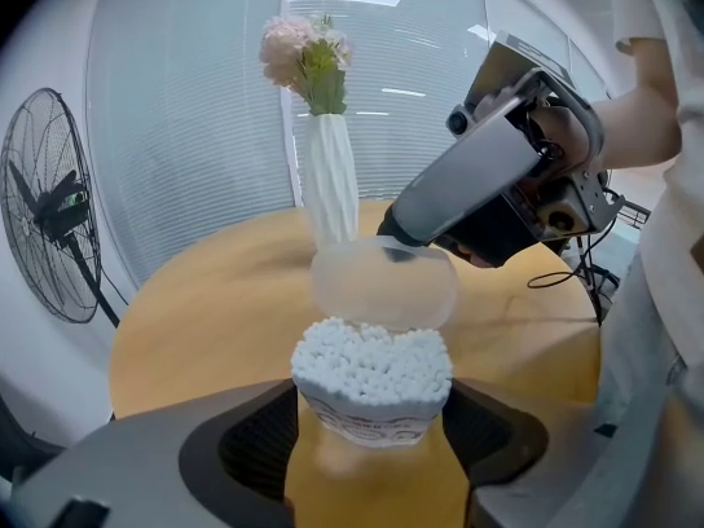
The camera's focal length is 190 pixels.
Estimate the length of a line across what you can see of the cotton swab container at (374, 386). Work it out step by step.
Actual size ≈ 5.9 cm
Edge pixels: (303, 337), (444, 345)
Size in the image = √((444 − 303)² + (345 − 337)²) = 141 px
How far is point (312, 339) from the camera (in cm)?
7.8
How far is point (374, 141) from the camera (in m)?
0.793
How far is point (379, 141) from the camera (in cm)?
79.9
